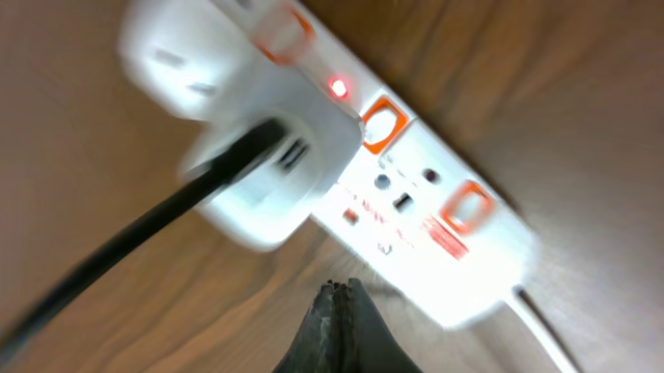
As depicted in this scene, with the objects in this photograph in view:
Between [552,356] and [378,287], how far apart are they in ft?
0.365

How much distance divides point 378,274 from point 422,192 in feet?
0.232

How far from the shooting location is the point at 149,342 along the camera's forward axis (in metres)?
0.261

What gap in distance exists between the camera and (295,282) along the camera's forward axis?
0.214 metres

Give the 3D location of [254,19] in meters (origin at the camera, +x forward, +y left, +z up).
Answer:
(0.138, 0.031, 0.068)

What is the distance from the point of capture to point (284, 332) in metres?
0.231

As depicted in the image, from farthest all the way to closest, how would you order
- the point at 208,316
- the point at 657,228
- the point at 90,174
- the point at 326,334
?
the point at 208,316 → the point at 90,174 → the point at 657,228 → the point at 326,334

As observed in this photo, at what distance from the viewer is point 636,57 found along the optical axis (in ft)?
0.461

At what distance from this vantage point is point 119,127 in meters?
0.195

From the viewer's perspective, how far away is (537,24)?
142 millimetres

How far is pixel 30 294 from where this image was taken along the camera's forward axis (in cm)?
26.5

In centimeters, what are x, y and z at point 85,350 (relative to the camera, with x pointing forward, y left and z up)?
(28.0, 20.4, -13.9)

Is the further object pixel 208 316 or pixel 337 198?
pixel 208 316

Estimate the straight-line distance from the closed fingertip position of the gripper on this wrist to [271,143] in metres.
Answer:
0.053

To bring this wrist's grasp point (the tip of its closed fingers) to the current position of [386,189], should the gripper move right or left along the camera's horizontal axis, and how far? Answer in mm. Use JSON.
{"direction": "right", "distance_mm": 27}

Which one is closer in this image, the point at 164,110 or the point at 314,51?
the point at 314,51

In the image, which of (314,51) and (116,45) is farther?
(116,45)

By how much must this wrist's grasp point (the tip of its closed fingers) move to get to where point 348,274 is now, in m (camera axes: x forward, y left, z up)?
(0.110, -0.012, -0.019)

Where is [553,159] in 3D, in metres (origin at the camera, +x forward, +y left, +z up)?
(0.161, -0.108, 0.013)

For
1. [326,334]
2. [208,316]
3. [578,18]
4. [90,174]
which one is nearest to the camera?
[326,334]

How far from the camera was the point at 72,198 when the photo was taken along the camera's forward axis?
22.1 cm

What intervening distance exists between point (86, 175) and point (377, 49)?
0.194 m

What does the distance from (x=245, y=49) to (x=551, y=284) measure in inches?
7.82

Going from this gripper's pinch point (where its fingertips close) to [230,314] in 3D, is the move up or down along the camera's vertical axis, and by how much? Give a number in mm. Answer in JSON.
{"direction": "down", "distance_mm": 56}

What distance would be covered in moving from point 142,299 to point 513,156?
26.0 cm

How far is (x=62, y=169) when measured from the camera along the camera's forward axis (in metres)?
0.213

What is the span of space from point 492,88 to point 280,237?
11.7cm
